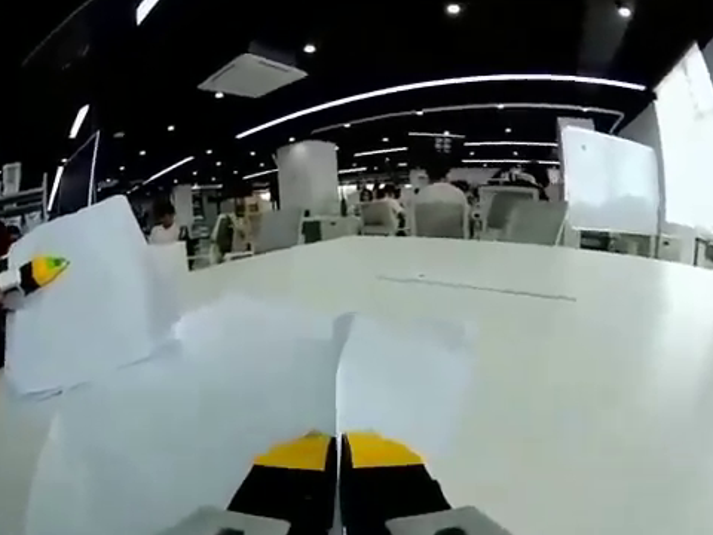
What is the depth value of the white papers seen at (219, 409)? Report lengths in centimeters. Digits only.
16.8

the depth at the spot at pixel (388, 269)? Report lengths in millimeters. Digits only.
568

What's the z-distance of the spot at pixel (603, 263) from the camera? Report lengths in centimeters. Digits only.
57.0

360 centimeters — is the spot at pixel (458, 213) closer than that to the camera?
yep

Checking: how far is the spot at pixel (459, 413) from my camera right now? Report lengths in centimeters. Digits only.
16.0

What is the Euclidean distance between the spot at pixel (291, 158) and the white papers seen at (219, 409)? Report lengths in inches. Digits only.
246.4

